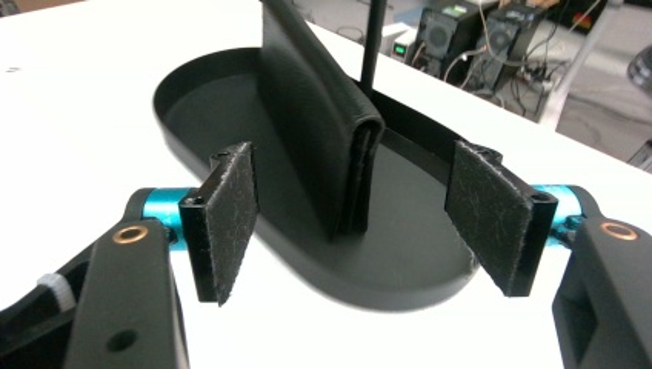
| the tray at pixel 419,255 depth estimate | 20.9 cm |
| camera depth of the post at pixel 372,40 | 24.3 cm |
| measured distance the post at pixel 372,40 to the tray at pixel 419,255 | 15.5 cm |
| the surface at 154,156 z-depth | 26.2 cm |
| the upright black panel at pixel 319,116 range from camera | 19.3 cm |
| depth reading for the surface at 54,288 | 6.5 cm |
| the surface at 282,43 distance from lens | 23.4 cm |
